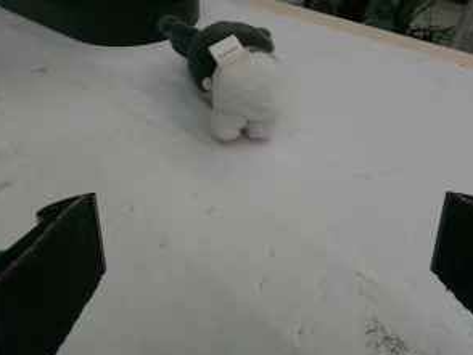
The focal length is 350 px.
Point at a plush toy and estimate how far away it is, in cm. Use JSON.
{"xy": [240, 84], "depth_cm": 20.6}
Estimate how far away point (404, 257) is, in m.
0.179
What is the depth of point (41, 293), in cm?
6.7
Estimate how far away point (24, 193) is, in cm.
20.6
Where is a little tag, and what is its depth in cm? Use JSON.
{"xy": [229, 52], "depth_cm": 20.7}
